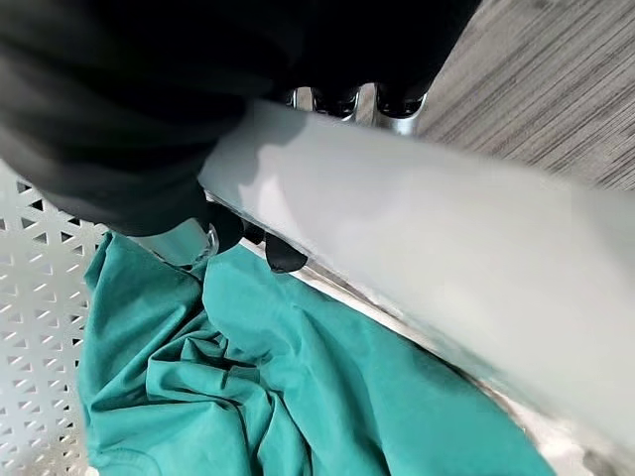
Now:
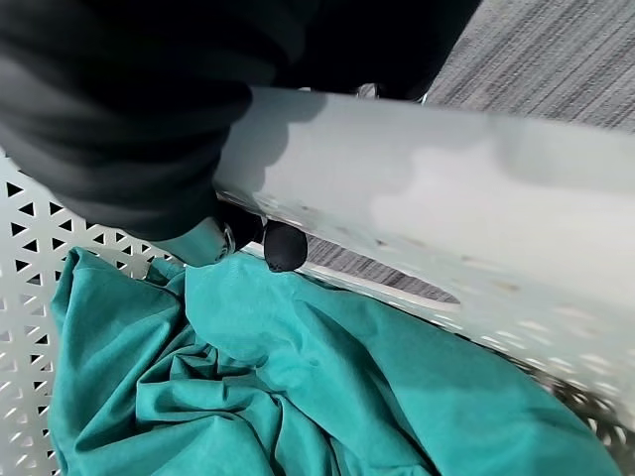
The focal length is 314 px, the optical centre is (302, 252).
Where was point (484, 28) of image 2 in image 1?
[445, 105]
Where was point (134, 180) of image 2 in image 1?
on the gripper
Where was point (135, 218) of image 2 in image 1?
on the gripper
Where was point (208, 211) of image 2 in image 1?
on the gripper
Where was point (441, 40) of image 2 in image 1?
on the gripper
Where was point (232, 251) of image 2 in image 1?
on the gripper
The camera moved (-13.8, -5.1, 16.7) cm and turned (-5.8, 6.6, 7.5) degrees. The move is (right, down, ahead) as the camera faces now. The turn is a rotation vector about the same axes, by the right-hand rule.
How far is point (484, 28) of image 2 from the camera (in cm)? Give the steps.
Match in image 1: (445, 105)
Lens distortion: small
With the camera's turn undone = (445, 105) rotated by (5.8, -6.6, -7.5) degrees = (388, 56)
Disparity in x = 388 - 484 = -96 px
Pixels from centre = 388 - 302 = 86 px
Depth = (focal length × move right - pixels from centre × move ahead) / disparity = (314 × (-13.8) - 86 × 16.7) / (-96) = (-4333.2 - 1436.2) / (-96) = -5769.4 / (-96) = 60.1 cm
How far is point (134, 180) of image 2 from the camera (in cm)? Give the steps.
Match in image 1: it moves with the camera, so can't triangulate
Depth ≈ 6.0 cm
